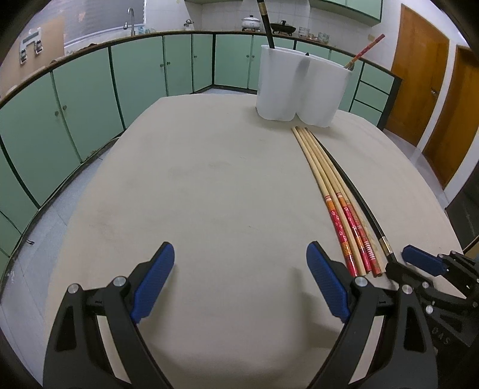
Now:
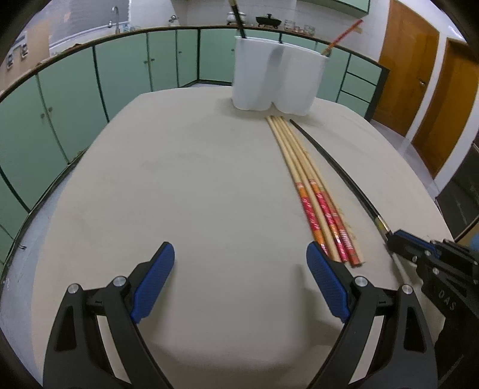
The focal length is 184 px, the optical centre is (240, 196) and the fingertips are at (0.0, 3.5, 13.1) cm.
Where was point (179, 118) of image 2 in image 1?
[205, 126]
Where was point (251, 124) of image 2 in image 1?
[276, 135]
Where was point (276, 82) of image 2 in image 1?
[301, 93]
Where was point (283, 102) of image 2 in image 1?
[308, 113]
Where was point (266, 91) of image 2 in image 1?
[291, 102]
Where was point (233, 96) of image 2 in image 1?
[257, 105]
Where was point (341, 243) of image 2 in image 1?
[366, 253]
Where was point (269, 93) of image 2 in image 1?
[294, 104]
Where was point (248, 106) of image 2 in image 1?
[274, 116]
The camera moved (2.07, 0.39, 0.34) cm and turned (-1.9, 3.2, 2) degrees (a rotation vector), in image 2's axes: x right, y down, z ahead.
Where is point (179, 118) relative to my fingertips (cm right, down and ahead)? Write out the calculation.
Same point in image 1: (205, 126)
Lens distortion: too large to triangulate
Estimated depth ≈ 24.8 cm
Right of the camera ≈ -9.2 cm
Down from the camera ≈ -11.6 cm
Offset = (right, down, depth) − fingertips = (-9.2, -11.6, 24.8) − (0.0, 3.5, 13.1) = (-9.2, -15.1, 11.7) cm
If I closed now, would that point be between the fingertips? no
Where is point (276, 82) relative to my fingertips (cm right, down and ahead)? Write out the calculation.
Same point in image 1: (301, 93)
Lens distortion: too large to triangulate
Estimated depth ≈ 24.6 cm
Right of the camera ≈ 5.7 cm
Down from the camera ≈ -17.9 cm
Offset = (right, down, depth) − fingertips = (5.7, -17.9, 24.6) − (0.0, 3.5, 13.1) = (5.7, -21.4, 11.5) cm
If I closed now, would that point be between the fingertips? no
